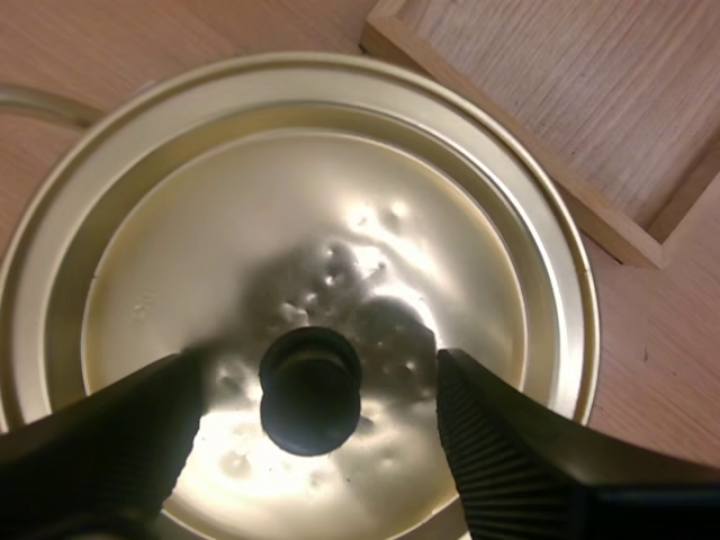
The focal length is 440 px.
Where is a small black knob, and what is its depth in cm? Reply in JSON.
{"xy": [311, 374], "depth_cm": 10.7}
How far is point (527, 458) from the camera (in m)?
0.072
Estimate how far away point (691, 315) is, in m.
0.217
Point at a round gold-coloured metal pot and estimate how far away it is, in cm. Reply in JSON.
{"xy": [266, 196], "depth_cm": 13.3}
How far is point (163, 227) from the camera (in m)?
0.131
